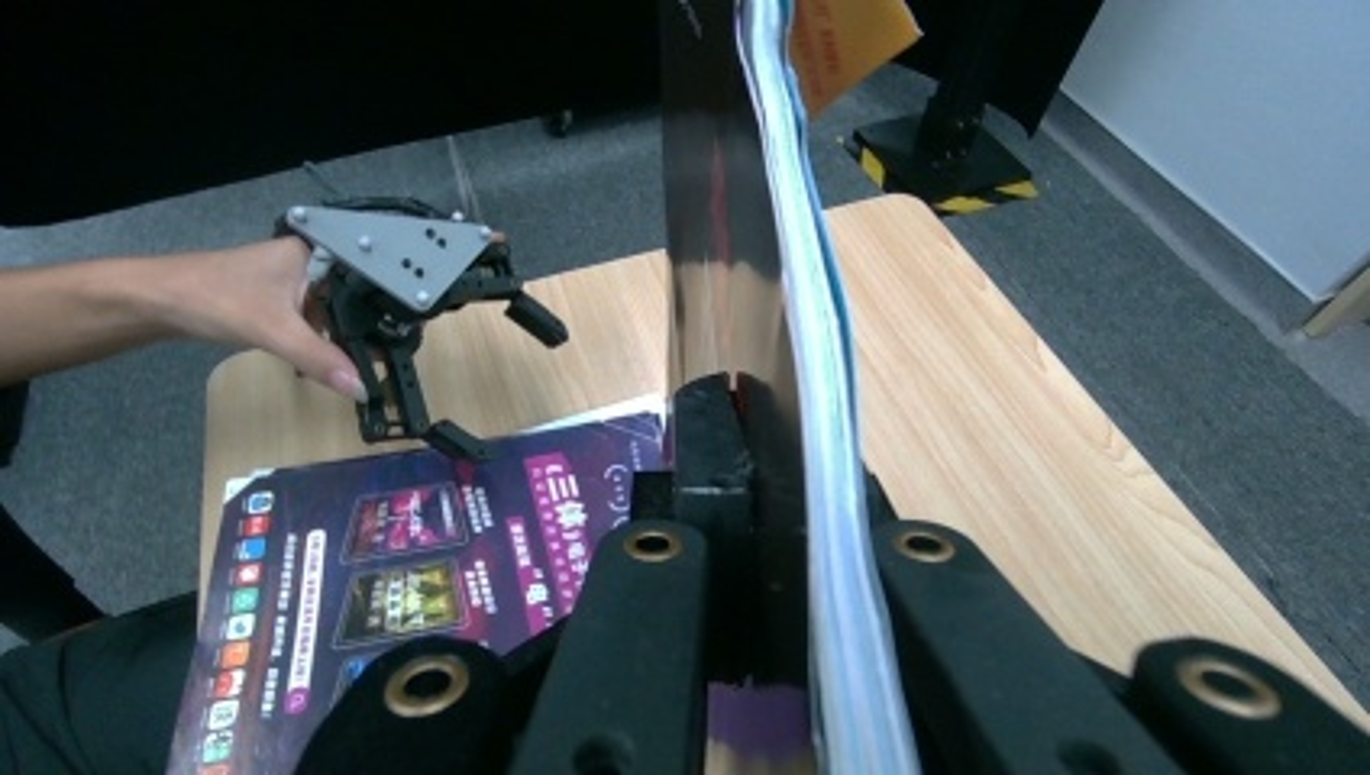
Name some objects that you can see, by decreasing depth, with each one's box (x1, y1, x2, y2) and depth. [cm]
1. black metal stand: [847, 0, 1037, 216]; 160.3 cm
2. purple printed magazine: [168, 410, 662, 775]; 38.8 cm

